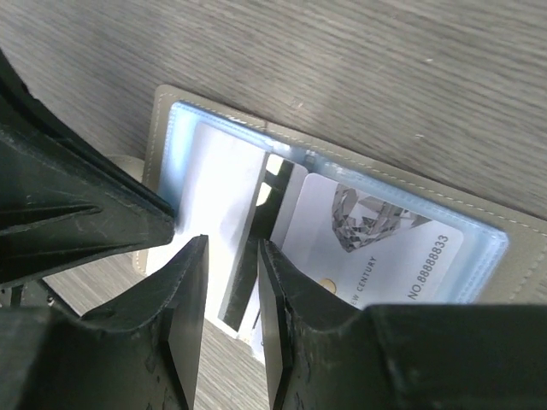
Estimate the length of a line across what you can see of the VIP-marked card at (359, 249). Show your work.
True size ~ 5.3 cm
Edge pixels: (291, 222), (440, 281)
Size in the image = sqrt((440 - 291)**2 + (281 - 222)**2) = 160 px
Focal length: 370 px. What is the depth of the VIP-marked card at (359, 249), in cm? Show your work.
Distance from the camera = focal length * true size / size in the image = 370 * 5.3 / 160 = 12.3 cm
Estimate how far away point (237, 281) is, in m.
0.162
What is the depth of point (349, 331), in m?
0.042
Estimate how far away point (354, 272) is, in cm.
13.2
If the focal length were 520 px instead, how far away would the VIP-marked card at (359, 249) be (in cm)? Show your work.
Distance from the camera = focal length * true size / size in the image = 520 * 5.3 / 160 = 17.2 cm
